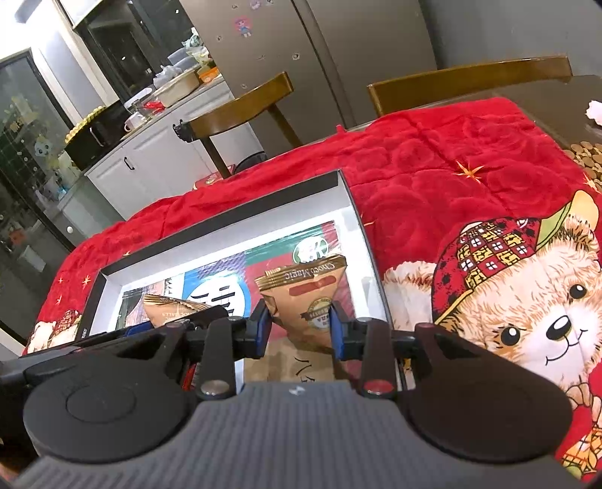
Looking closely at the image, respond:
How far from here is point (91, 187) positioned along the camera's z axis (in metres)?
1.833

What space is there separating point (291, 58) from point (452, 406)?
122.4 centimetres

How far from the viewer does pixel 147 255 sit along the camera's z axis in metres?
0.286

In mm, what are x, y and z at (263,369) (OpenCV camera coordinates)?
(-23, 88, 175)

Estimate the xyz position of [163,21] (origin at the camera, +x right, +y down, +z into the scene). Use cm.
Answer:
(-94.3, -152.5, 135.4)

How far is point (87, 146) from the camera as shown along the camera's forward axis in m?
1.483

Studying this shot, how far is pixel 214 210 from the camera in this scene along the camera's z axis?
33.9cm

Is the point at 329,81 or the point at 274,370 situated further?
the point at 329,81

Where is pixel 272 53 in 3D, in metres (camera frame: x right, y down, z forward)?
(-0.105, -0.761, 0.967)

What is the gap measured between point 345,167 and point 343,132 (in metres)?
0.081

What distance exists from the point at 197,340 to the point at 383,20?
1.273m

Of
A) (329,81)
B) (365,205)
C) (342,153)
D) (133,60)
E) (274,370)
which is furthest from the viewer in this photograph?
(133,60)

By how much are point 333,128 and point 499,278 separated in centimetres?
119.4

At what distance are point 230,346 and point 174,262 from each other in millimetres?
237

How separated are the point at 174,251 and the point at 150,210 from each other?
201 millimetres

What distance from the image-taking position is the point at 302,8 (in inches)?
32.74

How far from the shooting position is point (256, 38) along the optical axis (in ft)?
3.004

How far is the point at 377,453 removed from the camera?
3.7 centimetres

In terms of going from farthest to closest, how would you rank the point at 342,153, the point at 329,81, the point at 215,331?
the point at 329,81 > the point at 342,153 > the point at 215,331

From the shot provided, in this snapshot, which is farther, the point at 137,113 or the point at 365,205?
the point at 137,113

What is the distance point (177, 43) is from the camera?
4.882 ft

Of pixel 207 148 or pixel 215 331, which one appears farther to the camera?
pixel 207 148

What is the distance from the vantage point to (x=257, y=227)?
25.9cm
